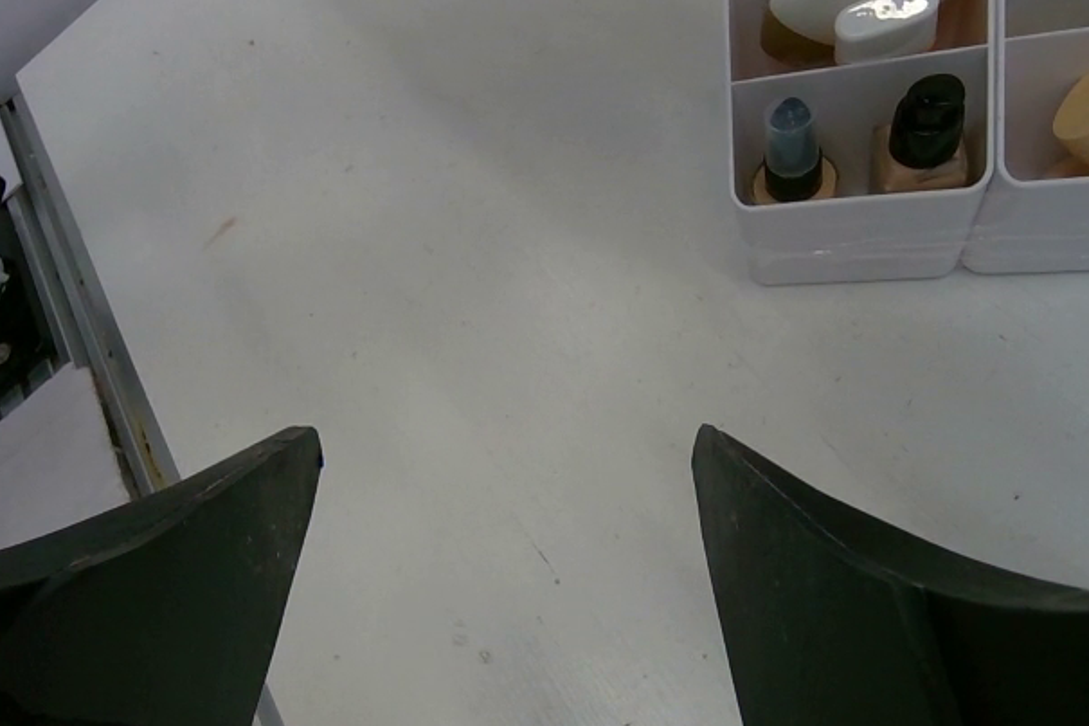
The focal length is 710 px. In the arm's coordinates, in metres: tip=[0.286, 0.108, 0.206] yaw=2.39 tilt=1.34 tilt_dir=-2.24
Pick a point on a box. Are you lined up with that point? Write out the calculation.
Box: at (859, 240)
Going straight down, the gripper lands at: (660, 579)
Offset right in the image ~ 0.101 m
Offset up in the image ~ 0.128 m
Image right, in the arm's axes = (cos(yaw), sin(yaw)) = (cos(2.39), sin(2.39)) = (-0.731, 0.683)
Image up, in the arm's axes = (-sin(yaw), cos(yaw)) = (-0.683, -0.731)
Move = offset right * image right + offset up * image up = 0.101 * (-0.731, 0.683) + 0.128 * (-0.683, -0.731) = (-0.161, -0.025) m
New position = tip + move = (0.286, 0.108) + (-0.161, -0.025) = (0.125, 0.083) m
Distance to move = sqrt((-0.161)**2 + (-0.025)**2) = 0.163 m
Lined up (within 0.02 m)? 0.163 >= 0.02, so no
